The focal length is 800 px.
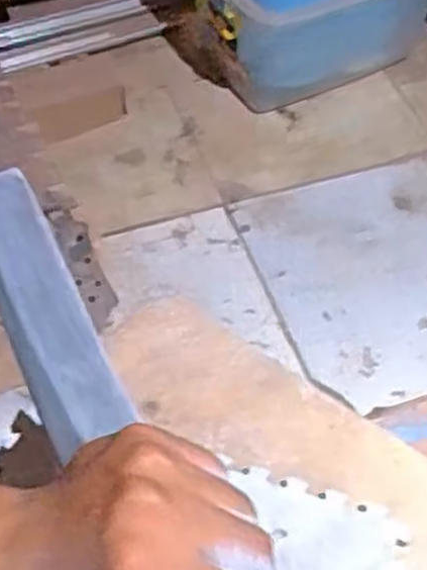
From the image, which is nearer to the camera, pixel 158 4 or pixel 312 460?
pixel 312 460

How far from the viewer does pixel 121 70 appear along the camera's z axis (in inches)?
54.95

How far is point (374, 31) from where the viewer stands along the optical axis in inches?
54.67

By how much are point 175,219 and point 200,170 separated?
4.96 inches

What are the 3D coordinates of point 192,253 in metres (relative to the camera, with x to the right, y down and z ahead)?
(-0.033, -0.050, 1.208)

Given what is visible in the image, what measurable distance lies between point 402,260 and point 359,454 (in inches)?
25.48

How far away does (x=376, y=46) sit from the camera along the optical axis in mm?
1402

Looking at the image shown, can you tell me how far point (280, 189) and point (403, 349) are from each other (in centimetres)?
33.2

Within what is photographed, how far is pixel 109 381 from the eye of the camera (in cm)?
40.9

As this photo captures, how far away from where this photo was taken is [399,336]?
1.154 meters

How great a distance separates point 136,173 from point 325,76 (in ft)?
1.248

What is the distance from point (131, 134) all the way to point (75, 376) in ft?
3.214

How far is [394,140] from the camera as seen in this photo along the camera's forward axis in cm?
135.5

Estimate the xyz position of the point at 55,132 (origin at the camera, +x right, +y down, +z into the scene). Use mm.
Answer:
(-264, -254, 1305)

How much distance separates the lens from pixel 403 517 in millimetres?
611

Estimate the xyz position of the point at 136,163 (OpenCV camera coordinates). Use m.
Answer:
(-0.129, -0.205, 1.315)

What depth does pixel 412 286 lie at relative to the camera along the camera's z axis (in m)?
1.203

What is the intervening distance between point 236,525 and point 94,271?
2.757ft

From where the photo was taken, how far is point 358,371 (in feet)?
3.693
